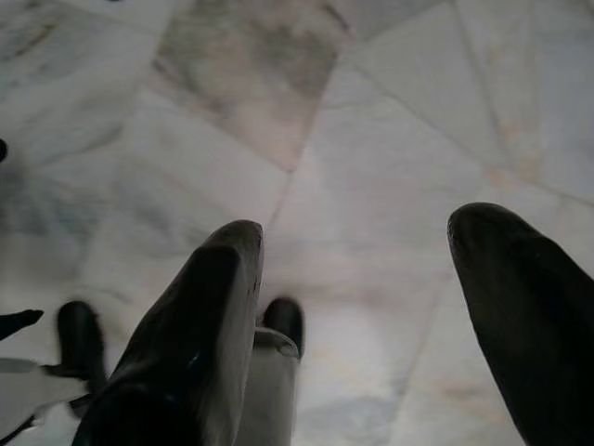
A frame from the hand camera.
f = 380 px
- Does the gap between the lens and the spot at (378, 321) exceed 1 m?
- no
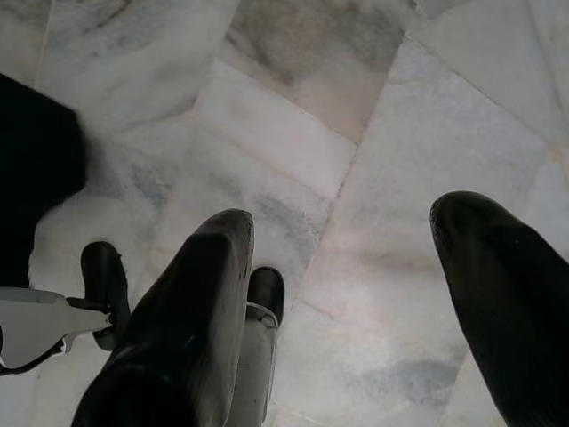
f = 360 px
- Does the gap between the lens and the spot at (29, 84) exceed 0.9 m?
- no
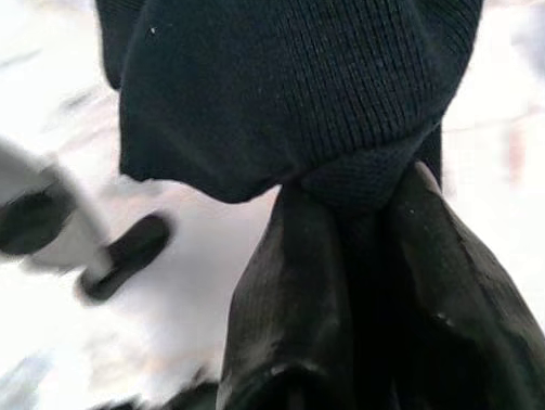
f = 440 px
- Does the gap between the lens and the spot at (368, 129) exceed 0.03 m?
- yes
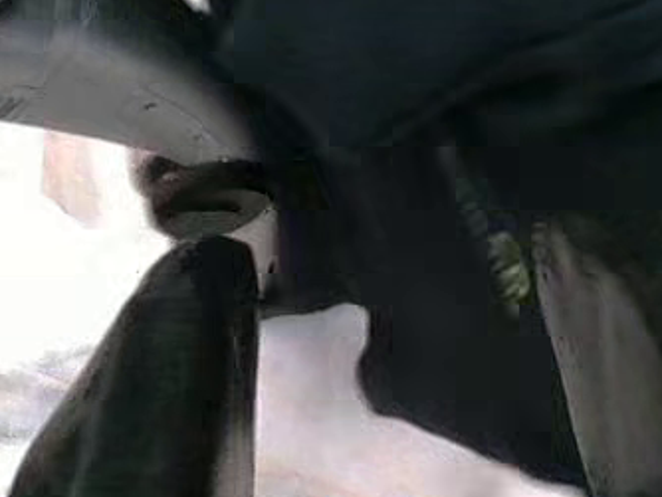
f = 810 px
- Does the gap between the lens and the spot at (104, 70) exceed 0.8 m?
- no
